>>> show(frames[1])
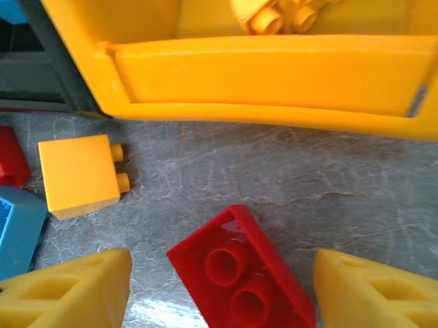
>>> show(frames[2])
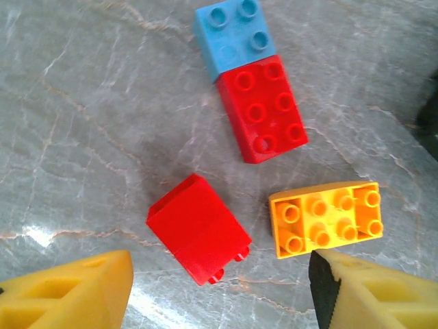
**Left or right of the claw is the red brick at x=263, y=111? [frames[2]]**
right

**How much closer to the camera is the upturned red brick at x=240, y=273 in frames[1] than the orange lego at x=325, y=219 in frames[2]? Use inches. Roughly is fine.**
2 inches

